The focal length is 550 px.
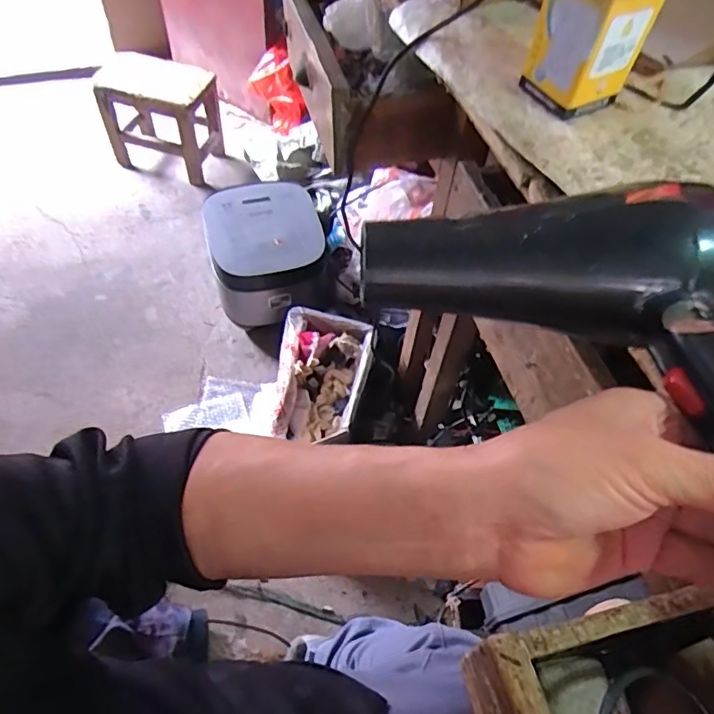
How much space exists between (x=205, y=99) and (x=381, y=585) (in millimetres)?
1285

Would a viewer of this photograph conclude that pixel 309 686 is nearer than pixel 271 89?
Yes

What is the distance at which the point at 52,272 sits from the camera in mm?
1370

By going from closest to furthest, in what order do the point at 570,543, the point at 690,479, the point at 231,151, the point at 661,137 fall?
the point at 690,479, the point at 570,543, the point at 661,137, the point at 231,151

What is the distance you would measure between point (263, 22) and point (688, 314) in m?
2.097

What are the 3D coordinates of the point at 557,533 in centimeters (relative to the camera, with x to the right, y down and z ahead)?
(7.9, 7.0, 21.9)

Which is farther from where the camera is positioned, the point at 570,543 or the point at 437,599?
the point at 437,599

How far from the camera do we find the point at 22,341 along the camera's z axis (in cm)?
125.5

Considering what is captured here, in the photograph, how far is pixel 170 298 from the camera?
53.84 inches

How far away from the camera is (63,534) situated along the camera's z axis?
0.929 feet

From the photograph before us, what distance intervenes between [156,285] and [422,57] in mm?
998

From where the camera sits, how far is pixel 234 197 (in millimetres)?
1254

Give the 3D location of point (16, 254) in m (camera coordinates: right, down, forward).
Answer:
(-0.848, -0.256, 1.379)

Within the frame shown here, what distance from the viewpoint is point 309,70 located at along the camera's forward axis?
2.439ft

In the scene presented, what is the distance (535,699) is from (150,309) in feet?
4.037

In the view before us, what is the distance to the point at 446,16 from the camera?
0.603m

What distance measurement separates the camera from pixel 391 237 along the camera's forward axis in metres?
0.277

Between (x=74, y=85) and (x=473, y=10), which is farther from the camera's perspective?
(x=74, y=85)

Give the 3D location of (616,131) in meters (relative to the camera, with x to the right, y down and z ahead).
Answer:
(0.234, -0.204, 0.499)

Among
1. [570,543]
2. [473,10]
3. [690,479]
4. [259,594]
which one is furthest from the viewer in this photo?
[259,594]

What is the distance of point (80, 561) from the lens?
0.285 metres

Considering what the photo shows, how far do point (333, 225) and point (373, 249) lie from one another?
3.696 feet

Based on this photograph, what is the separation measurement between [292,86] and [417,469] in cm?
153.4
